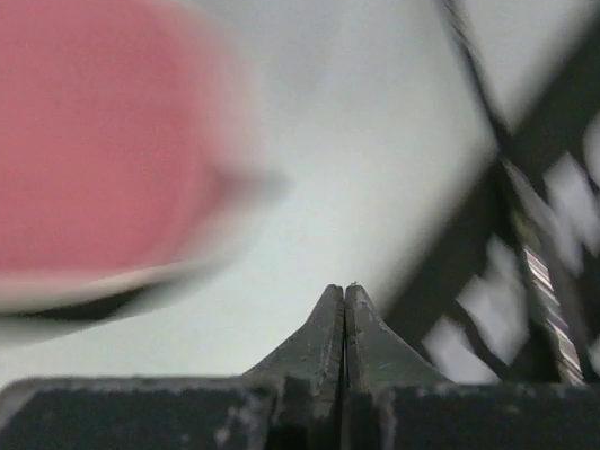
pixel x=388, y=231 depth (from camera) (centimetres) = 21.9
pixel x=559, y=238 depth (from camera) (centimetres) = 25.3
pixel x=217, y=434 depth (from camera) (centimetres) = 3.3
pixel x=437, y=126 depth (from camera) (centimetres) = 22.1
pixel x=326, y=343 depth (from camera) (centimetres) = 9.6
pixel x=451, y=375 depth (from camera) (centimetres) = 22.7
